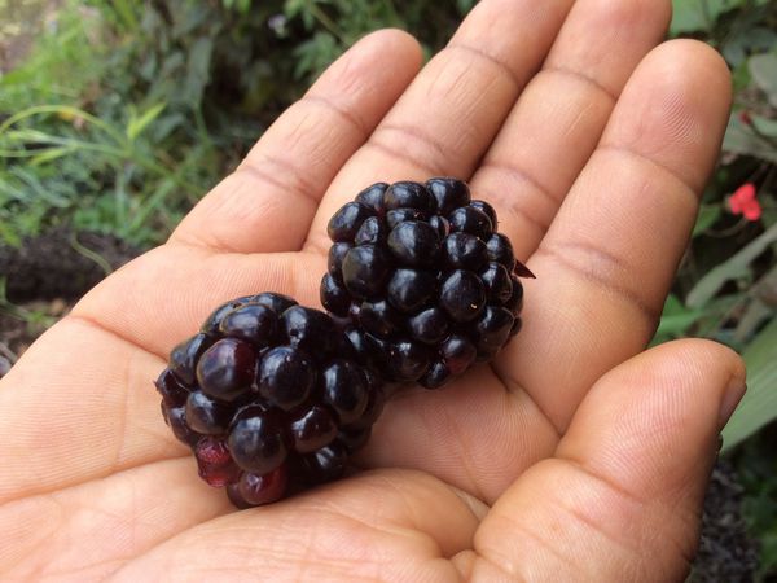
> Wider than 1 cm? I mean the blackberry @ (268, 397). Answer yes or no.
Yes.
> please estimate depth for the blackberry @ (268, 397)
5.3 in from the camera.
